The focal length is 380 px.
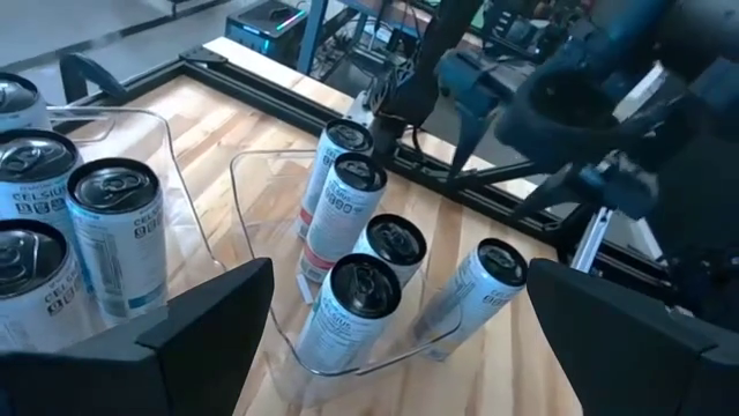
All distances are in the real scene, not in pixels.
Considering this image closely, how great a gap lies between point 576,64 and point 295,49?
1.784 metres

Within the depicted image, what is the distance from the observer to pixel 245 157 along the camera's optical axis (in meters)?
0.553

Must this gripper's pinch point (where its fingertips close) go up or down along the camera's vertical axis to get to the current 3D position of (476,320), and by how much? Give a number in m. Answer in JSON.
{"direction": "down", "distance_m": 0.087}

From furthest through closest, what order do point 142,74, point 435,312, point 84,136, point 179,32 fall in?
point 179,32 → point 142,74 → point 84,136 → point 435,312

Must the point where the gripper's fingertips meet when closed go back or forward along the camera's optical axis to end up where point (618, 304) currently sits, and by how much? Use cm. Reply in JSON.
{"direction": "back", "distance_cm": 3.5}

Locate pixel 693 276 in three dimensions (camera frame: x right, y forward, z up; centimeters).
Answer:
(56.5, 64.9, -11.5)

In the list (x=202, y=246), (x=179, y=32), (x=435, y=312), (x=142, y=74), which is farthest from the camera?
(x=179, y=32)

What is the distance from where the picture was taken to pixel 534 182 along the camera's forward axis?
0.787 meters

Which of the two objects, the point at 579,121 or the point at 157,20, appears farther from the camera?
the point at 157,20

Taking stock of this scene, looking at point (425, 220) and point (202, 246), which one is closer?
point (202, 246)

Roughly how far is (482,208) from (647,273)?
0.340m

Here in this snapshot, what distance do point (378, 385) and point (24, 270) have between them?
1.004 feet

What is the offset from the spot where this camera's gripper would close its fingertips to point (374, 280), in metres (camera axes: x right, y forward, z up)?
(-0.008, 0.165, -0.032)

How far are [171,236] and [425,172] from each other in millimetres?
403

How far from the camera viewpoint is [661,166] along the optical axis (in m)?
0.519

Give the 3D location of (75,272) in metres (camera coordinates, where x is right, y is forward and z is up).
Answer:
(-0.175, 0.219, -0.036)

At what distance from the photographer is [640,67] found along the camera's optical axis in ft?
0.729

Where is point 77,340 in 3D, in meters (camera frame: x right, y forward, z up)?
(-0.196, 0.246, -0.086)

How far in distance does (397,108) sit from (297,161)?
0.176m

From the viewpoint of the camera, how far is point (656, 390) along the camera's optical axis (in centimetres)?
6.6

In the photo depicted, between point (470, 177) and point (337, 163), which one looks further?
point (470, 177)

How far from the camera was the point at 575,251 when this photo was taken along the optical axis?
0.640m

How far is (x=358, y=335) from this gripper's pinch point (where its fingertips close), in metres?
0.167

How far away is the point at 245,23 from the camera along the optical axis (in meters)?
1.587

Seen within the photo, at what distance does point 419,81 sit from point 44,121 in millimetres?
425

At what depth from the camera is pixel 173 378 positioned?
0.203ft

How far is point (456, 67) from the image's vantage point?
10.93 inches
